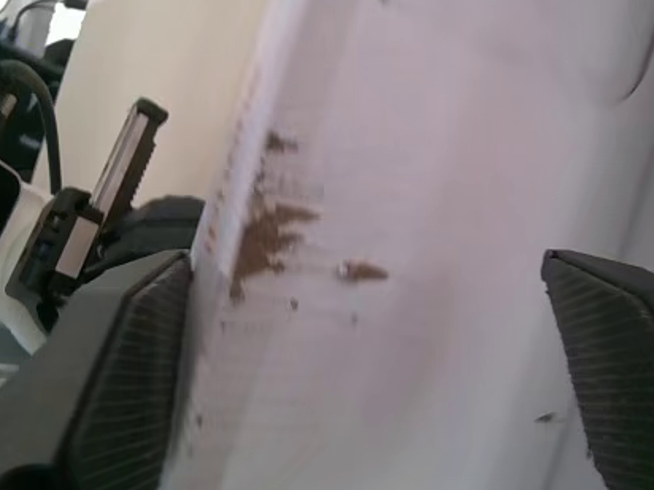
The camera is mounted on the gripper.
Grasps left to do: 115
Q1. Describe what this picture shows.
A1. A close-up of a pale, whitish surface with brown patches on it, seen between two dark ridged gripper fingers, with a black ratchet-like strap at the left.

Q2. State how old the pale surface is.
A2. I can't tell its age from the photo.

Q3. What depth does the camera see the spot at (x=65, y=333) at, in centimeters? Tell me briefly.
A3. Approximately 7.0 centimetres.

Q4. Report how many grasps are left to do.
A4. There are 115 grasps left to do.

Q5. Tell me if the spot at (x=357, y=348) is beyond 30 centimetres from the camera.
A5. No

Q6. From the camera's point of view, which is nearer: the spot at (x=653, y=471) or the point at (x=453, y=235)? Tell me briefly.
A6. The spot at (x=653, y=471) sits closer.

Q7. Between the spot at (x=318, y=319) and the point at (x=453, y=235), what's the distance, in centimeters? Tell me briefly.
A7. 3.1 centimetres

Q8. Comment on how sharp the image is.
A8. Soft and somewhat blurry.

